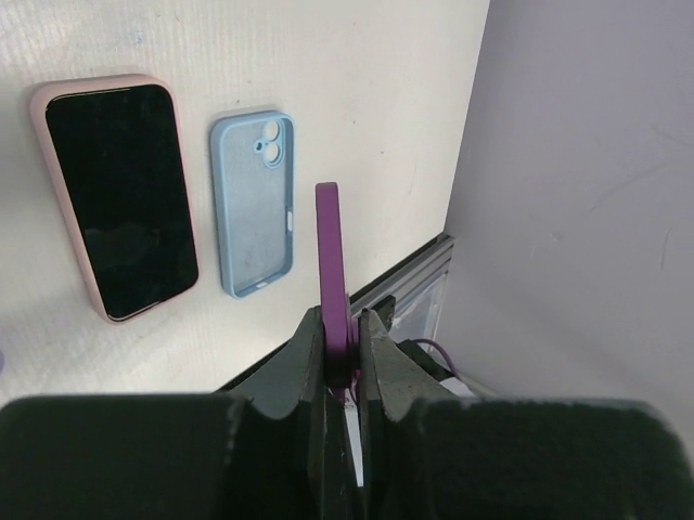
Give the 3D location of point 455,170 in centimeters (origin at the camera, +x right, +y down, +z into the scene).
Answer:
(18.0, -16.4, 72.3)

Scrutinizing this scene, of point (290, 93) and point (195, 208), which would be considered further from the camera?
point (290, 93)

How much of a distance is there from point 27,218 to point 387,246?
42.1 centimetres

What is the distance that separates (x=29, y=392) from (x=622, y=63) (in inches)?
27.40

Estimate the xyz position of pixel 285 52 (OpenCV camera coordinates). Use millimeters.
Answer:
(-48, -162, 319)

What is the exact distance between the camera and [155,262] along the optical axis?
0.287 metres

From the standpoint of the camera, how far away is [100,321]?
0.281m

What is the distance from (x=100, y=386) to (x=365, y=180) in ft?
1.051

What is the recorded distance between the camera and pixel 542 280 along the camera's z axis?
715mm

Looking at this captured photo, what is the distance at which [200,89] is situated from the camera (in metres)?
0.275

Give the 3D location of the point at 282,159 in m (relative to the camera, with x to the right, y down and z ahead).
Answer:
(-0.057, -0.090, 0.358)

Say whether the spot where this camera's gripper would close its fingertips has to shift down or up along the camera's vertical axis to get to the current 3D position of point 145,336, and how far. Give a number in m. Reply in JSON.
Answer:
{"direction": "down", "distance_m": 0.035}

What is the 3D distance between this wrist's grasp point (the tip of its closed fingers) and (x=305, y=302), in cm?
32.8

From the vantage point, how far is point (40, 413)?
0.033 meters

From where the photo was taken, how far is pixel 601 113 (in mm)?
568

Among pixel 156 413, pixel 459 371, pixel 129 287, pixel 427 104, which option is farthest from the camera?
pixel 459 371

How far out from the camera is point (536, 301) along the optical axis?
0.738 metres

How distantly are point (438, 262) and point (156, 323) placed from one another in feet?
1.770

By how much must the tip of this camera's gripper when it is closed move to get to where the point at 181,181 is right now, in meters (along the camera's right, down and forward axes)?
(-0.109, -0.073, 0.130)

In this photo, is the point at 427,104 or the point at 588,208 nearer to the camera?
the point at 427,104

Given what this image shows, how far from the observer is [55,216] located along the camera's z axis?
235 millimetres

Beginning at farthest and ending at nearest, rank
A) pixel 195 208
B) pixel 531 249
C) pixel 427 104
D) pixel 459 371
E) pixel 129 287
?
pixel 459 371, pixel 531 249, pixel 427 104, pixel 195 208, pixel 129 287

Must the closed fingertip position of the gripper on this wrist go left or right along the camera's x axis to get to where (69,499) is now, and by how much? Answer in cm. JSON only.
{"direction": "left", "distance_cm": 1.8}

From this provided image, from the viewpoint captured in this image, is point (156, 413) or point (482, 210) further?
point (482, 210)

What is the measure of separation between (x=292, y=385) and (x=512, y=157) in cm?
66.6

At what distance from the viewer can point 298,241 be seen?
1.381 ft

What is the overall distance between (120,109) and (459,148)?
0.522 metres
